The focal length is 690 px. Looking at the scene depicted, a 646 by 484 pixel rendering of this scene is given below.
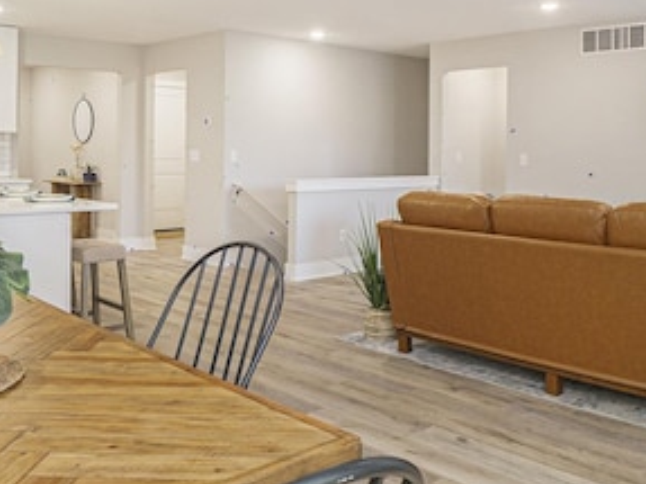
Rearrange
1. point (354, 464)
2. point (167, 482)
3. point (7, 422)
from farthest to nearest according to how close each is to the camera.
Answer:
point (7, 422)
point (167, 482)
point (354, 464)

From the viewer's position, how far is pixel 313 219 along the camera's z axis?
6.86 metres

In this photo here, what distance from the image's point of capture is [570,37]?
6.66 m

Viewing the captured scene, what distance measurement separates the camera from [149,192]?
8.48m

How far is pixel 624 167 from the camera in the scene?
6436mm

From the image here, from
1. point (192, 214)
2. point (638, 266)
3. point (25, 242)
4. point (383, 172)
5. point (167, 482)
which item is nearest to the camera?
point (167, 482)

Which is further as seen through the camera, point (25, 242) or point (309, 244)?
point (309, 244)

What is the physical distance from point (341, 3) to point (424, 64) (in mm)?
3940

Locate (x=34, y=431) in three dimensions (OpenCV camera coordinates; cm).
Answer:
(-48, 31, 123)

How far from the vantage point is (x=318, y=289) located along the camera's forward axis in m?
6.34

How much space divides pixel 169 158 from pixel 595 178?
617 centimetres

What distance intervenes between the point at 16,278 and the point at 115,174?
25.5 ft

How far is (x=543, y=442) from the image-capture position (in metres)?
3.07

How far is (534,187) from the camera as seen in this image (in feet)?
23.4

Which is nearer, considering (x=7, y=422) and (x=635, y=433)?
(x=7, y=422)

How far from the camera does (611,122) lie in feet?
21.2

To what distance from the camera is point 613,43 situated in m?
6.36

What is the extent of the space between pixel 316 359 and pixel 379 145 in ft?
16.9

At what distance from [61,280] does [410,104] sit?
6.16 m

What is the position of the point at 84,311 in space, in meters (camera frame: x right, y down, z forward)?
(-1.64, 0.46, 4.93)

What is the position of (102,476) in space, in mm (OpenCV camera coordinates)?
(-321, 336, 1078)

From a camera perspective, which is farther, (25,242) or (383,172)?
(383,172)

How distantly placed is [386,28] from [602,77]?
218 centimetres
